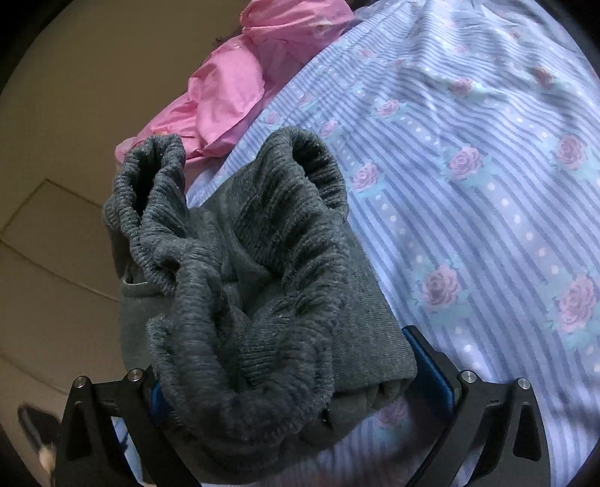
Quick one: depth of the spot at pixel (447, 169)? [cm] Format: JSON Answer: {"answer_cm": 8.8}
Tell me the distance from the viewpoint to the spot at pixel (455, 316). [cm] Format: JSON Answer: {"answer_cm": 6.9}
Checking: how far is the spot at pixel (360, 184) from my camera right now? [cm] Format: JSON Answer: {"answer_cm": 13.0}
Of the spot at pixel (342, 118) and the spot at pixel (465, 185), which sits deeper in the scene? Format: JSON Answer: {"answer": "spot at pixel (342, 118)"}
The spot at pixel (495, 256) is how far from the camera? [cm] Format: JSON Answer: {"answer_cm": 6.3}
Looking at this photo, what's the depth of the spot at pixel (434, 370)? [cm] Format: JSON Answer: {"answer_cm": 6.2}
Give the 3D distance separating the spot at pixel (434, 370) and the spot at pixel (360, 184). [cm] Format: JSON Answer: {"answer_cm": 10.7}
